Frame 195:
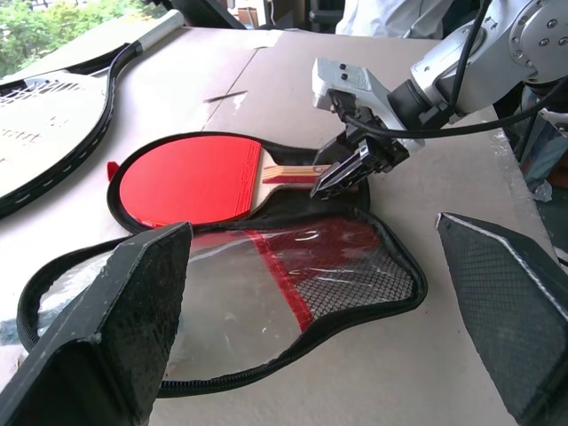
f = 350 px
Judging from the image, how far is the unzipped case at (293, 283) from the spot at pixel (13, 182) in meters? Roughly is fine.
0.31 m.
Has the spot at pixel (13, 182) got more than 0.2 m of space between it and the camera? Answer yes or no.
Yes.
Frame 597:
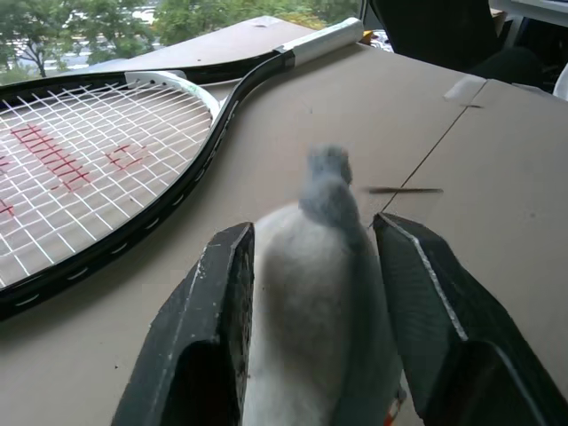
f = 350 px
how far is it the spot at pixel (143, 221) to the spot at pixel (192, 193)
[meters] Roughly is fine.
0.05 m.
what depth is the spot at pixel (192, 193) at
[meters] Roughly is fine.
0.25 m.
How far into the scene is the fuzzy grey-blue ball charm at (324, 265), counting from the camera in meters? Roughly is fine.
0.09 m.
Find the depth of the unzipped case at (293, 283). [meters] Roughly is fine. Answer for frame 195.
0.25 m.
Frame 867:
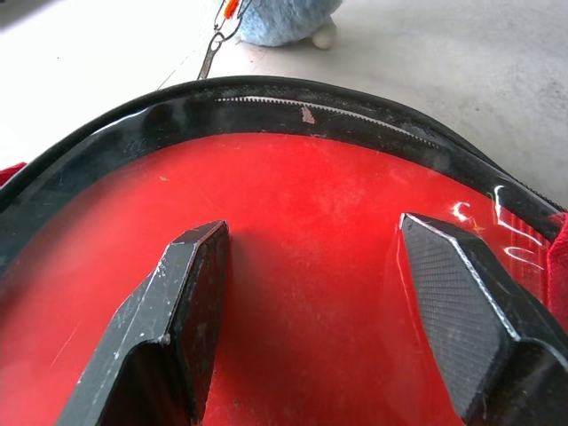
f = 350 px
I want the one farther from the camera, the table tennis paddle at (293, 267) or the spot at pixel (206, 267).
The table tennis paddle at (293, 267).
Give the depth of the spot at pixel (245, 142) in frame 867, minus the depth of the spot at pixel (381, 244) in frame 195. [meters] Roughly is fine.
-0.16 m.
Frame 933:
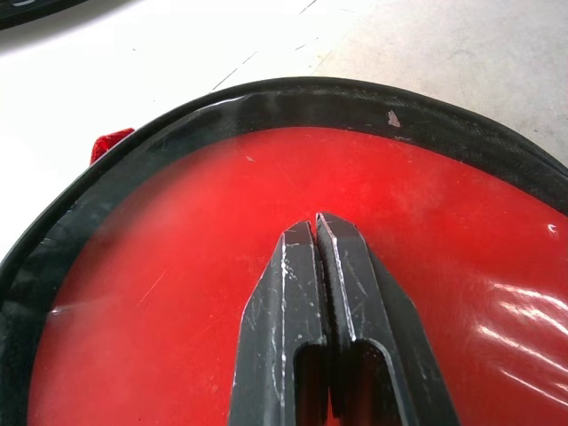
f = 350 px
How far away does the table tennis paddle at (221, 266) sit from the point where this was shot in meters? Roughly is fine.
0.11 m.
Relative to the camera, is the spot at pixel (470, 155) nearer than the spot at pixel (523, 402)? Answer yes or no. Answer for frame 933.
No.
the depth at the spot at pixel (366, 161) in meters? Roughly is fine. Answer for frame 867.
0.13 m.
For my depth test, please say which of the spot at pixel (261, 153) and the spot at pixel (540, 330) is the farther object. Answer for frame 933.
The spot at pixel (261, 153).
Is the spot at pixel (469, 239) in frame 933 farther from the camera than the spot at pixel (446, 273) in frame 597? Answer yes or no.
Yes.
